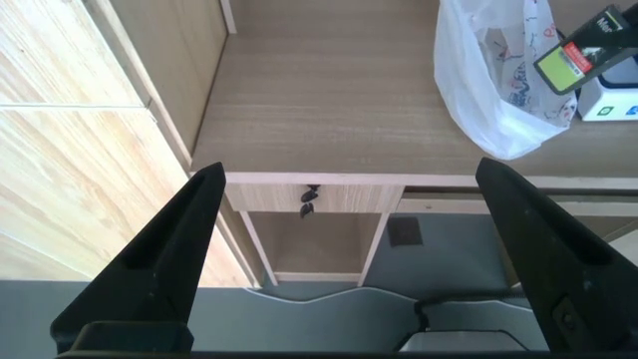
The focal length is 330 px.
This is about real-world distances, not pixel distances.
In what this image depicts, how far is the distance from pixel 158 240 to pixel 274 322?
3.309 ft

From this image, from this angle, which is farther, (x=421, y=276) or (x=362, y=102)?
(x=421, y=276)

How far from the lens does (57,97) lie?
0.358 metres

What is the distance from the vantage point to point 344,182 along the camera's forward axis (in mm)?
469

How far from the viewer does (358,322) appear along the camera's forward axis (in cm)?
101.1

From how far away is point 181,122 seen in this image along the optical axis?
1.452 feet

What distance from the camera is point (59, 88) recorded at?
0.347 meters

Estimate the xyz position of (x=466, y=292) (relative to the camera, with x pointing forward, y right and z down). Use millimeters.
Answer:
(1064, 480, 342)

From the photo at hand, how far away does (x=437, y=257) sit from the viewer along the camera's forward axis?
1.128 meters

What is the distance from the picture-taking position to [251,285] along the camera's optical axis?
3.230 feet

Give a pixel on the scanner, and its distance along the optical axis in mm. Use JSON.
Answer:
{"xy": [609, 100], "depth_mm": 484}

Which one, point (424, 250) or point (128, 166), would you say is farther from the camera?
point (424, 250)

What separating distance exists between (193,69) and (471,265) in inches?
41.15

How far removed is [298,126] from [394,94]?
0.568 ft

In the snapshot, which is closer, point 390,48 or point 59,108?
point 59,108

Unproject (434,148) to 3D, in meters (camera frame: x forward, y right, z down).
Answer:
(0.482, 0.171, -0.058)

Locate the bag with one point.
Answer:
[493, 85]

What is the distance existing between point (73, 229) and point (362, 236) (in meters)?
0.693

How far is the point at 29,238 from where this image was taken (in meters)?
0.717
